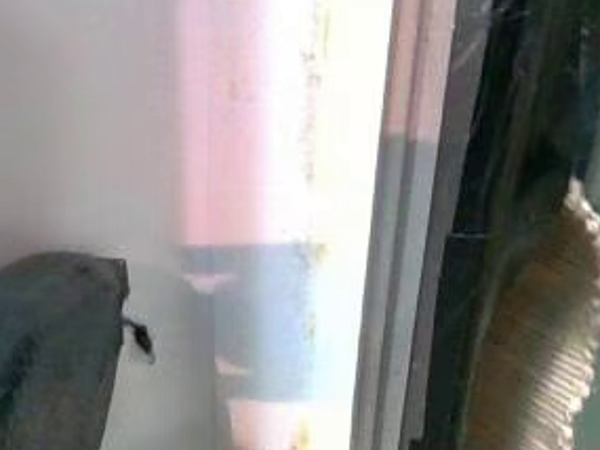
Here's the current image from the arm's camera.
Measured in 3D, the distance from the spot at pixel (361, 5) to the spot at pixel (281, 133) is 0.021 metres.
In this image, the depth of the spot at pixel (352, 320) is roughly 0.125 metres.
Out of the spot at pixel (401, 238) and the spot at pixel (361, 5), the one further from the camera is the spot at pixel (401, 238).
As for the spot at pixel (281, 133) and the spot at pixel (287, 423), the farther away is the spot at pixel (287, 423).
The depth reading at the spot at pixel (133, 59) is 0.100 metres.
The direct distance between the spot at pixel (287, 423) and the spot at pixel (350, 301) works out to 0.028 metres.
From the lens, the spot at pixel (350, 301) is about 0.123 metres away.
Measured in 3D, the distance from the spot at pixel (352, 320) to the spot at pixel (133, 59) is 0.049 metres.
